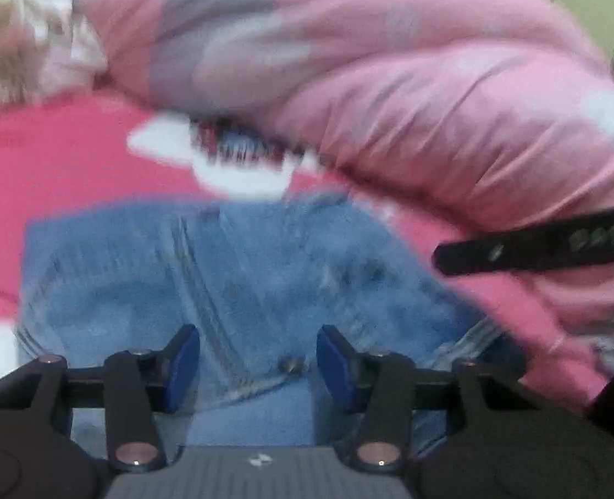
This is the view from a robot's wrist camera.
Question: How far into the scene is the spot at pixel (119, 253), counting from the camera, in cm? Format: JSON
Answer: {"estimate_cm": 20.4}

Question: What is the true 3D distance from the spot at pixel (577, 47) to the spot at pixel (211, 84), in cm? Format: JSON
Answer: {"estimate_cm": 48.1}

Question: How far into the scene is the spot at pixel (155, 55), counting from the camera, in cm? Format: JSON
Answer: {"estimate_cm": 41.1}

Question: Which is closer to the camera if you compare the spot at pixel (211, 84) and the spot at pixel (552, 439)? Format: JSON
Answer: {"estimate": "spot at pixel (552, 439)"}

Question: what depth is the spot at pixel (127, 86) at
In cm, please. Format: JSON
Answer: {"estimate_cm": 47.2}

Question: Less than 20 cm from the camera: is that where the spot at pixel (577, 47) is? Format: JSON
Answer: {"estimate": false}

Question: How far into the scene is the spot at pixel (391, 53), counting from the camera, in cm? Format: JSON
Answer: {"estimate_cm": 36.4}

